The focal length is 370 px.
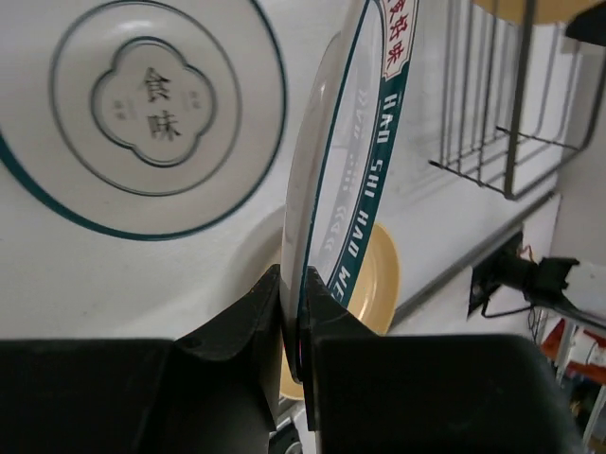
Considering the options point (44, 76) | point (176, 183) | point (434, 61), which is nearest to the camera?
point (44, 76)

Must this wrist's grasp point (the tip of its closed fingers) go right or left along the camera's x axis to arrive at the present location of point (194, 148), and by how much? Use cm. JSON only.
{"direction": "left", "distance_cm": 7.3}

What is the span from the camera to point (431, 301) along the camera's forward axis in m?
0.587

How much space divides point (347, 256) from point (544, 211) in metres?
0.782

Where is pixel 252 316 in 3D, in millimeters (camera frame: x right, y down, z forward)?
(-13, 21, 91)

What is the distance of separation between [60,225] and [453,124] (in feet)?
1.461

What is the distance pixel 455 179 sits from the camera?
52.7cm

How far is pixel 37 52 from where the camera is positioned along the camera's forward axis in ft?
0.628

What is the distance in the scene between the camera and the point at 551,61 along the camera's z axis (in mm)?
615

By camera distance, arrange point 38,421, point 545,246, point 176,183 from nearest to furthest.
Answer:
point 38,421, point 176,183, point 545,246

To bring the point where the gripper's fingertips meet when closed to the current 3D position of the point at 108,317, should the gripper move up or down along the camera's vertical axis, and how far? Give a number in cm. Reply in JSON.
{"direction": "down", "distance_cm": 4.4}

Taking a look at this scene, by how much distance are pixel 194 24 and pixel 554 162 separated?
807mm

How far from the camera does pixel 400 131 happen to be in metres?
0.411

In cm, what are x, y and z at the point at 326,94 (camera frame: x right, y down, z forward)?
(0.6, -4.1, 11.0)

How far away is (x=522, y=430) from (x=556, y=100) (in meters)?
0.839

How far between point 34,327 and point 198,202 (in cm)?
13.1

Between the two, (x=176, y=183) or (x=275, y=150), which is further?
(x=275, y=150)

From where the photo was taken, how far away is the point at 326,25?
0.305 meters

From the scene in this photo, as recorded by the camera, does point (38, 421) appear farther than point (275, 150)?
No

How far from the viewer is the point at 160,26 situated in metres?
0.224

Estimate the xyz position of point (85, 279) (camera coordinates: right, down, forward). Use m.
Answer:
(-0.146, 0.031, 0.243)

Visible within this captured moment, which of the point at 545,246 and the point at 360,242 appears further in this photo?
the point at 545,246

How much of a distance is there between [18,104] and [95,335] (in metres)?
0.155

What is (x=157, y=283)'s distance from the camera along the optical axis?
27.8 cm

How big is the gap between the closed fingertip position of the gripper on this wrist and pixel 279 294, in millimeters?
35

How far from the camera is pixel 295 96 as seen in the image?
308 mm

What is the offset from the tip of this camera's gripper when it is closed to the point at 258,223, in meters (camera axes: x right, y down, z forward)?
(-0.035, -0.024, 0.173)
